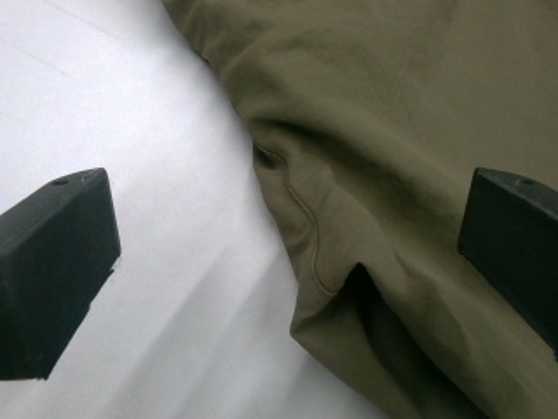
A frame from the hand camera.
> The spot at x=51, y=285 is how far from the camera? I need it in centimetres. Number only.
6.6
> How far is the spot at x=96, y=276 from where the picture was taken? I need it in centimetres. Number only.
8.0
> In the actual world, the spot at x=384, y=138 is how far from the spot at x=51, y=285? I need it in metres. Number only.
0.109
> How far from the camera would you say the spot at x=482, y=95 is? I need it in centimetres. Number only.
18.2
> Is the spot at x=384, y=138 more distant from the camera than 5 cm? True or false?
True.
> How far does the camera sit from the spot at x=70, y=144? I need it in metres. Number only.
0.147
